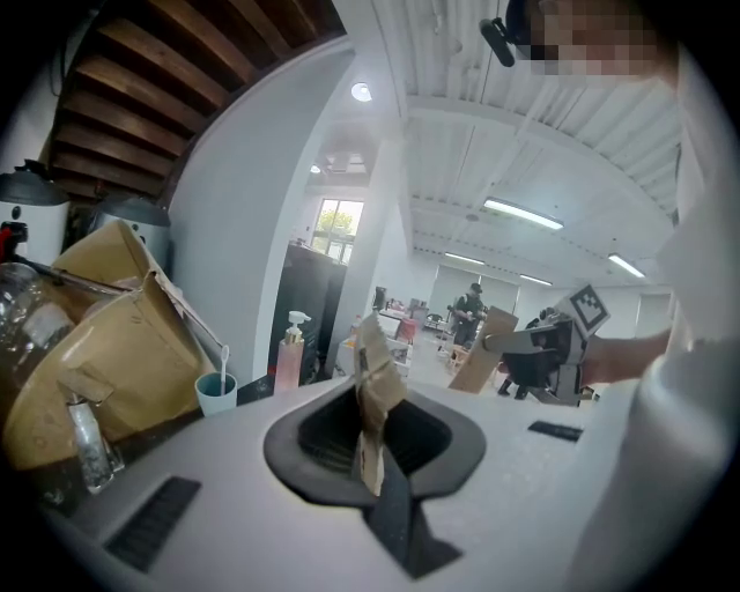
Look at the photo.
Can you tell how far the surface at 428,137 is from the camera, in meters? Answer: The depth is 1.518 m.
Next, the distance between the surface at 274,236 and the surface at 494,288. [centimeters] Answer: Estimated: 511.2 cm.
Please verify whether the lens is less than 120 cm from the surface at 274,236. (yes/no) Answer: Yes.
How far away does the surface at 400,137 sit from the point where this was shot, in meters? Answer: It's about 1.346 m away.
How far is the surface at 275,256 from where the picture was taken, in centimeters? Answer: I'd estimate 68.6 cm.
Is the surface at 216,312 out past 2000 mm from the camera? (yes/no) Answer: No.
